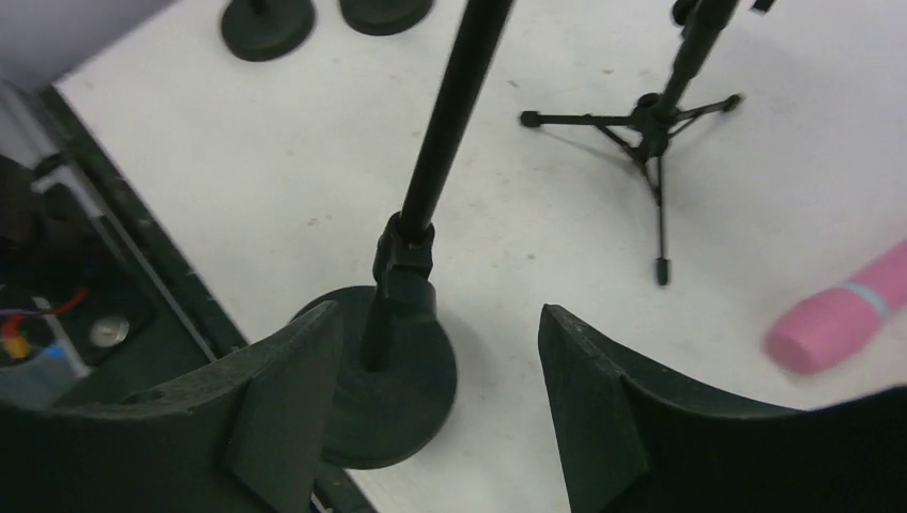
<question>depth from camera for the round-base stand @ <391, 401>
Reply in plain English.</question>
<answer>Depth: 0.270m.</answer>
<question>does the tool need to go right to center on the pink mic
Reply YES or NO.</question>
<answer>YES</answer>
<question>Along the tool's pointing axis, how far past the tip is the pink mic? Reply in plain English.</question>
<answer>0.086m forward.</answer>
<question>Compared with the jaws, is the round-base stand @ <391, 401> on the left or the right? Reply in plain English.</question>
<answer>Confirmed: left.</answer>
